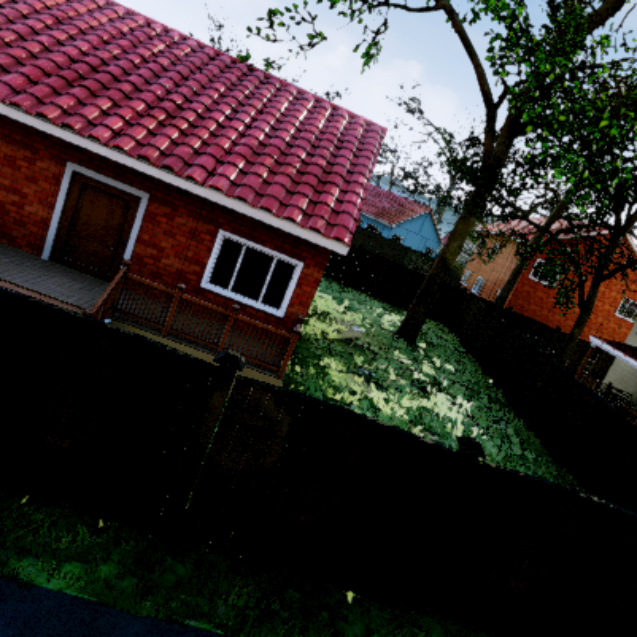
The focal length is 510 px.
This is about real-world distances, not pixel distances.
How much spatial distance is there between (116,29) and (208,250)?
691 cm

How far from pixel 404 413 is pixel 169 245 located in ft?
23.5

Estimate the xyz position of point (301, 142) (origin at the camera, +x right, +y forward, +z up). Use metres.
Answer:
(-0.37, 13.31, 4.55)

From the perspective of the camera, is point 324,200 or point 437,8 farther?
point 437,8

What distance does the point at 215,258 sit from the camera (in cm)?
1206

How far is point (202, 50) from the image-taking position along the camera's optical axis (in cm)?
1507

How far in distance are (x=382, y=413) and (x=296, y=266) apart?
13.8 ft

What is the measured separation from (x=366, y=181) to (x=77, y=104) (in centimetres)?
659

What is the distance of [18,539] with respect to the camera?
598 cm

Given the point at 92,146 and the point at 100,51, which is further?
the point at 100,51

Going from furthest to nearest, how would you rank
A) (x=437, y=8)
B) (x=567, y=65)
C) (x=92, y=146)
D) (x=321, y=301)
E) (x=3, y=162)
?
(x=321, y=301), (x=437, y=8), (x=567, y=65), (x=3, y=162), (x=92, y=146)

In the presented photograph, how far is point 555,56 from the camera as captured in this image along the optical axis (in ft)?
47.6

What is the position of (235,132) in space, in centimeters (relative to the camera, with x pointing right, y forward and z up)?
(-190, 1267, 449)

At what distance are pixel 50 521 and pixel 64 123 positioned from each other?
7909 millimetres

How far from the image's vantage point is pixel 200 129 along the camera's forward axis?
12231mm

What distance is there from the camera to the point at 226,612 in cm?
575

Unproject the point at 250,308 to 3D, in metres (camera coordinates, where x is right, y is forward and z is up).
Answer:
(-1.53, 12.31, 0.23)

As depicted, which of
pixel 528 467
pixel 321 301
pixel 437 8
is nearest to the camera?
pixel 528 467

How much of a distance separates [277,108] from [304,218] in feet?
14.8

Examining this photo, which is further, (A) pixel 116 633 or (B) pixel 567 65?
(B) pixel 567 65

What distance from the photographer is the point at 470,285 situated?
42994 mm

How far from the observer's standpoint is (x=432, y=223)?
2283 inches

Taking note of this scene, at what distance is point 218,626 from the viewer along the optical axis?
5685 mm
